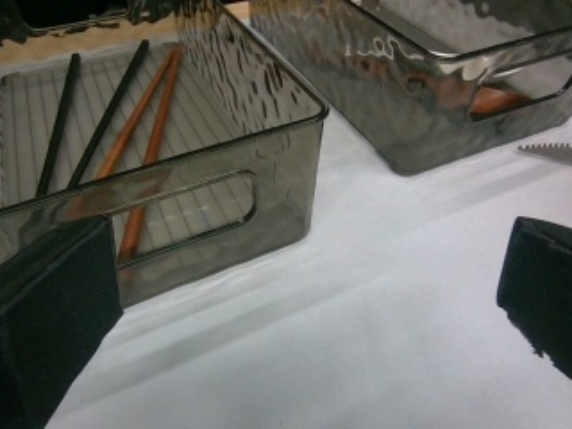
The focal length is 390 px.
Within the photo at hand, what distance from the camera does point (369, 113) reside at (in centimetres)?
25.1

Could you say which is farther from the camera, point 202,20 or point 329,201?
point 202,20

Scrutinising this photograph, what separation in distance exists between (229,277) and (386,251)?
83 millimetres

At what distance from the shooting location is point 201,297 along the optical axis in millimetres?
184

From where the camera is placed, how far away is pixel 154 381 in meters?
0.16

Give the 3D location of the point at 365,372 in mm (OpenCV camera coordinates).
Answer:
(33, 66, 164)

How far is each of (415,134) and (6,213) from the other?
19.6cm

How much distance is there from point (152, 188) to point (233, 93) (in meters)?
0.14

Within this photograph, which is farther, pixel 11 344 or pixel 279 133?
pixel 279 133

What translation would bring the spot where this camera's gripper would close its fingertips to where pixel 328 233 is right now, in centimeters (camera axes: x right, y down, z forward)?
(1.7, 0.3, 9.9)

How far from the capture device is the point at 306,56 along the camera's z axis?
302 mm

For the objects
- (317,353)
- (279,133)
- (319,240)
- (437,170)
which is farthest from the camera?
(437,170)

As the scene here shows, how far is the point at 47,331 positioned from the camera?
0.206ft

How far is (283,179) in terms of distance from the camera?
166 mm

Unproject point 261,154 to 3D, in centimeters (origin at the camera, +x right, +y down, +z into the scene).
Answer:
(-0.9, -2.3, 15.0)

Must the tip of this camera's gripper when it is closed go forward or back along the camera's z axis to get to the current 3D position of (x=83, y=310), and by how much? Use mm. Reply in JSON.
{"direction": "back", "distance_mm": 41}

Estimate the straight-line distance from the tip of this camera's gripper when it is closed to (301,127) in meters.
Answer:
0.05

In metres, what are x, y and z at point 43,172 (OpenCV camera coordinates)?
(-0.147, -0.026, 0.230)

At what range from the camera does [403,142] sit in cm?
23.0

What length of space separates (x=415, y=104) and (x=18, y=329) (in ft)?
0.67

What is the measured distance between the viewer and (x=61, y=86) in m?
0.30

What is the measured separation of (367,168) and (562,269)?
0.18 meters

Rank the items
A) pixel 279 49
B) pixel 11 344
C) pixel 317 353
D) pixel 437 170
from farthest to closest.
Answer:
pixel 279 49 → pixel 437 170 → pixel 317 353 → pixel 11 344

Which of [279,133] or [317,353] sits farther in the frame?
[317,353]

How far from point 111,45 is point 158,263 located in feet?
0.85

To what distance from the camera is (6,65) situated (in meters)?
0.31

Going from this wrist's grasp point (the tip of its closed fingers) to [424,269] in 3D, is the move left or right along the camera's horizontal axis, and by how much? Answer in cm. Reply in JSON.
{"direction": "right", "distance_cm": 6.5}
